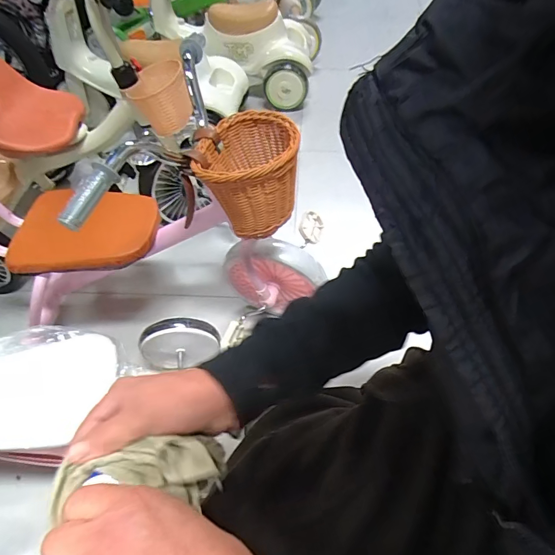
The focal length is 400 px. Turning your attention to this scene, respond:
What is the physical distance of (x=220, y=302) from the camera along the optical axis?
0.950m

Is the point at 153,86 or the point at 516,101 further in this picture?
the point at 153,86

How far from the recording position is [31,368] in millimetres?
509

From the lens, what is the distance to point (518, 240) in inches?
5.39

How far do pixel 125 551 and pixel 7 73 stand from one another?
0.999 metres

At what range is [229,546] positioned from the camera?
0.223 meters

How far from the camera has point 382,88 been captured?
16.2cm

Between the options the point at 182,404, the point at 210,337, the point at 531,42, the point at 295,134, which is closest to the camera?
the point at 531,42

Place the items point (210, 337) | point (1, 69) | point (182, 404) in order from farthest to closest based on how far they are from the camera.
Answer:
point (1, 69)
point (210, 337)
point (182, 404)

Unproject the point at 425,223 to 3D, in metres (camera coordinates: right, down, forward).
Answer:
(0.052, -0.019, 0.141)

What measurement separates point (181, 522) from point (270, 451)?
0.582ft

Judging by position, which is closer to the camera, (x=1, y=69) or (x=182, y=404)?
(x=182, y=404)

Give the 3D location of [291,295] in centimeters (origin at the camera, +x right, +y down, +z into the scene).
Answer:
(3.1, 3.8, 85.2)

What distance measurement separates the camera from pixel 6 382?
0.487 meters

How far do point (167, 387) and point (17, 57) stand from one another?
1485 millimetres

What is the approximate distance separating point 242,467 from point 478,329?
309 millimetres

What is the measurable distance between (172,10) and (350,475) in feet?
4.935

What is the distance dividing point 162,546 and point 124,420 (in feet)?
0.278

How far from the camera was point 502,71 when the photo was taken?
5.05 inches

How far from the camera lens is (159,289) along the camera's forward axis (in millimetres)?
979

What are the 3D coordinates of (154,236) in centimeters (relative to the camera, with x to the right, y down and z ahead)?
(-21.2, -7.2, 69.1)

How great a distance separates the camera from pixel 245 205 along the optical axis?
57.2 centimetres
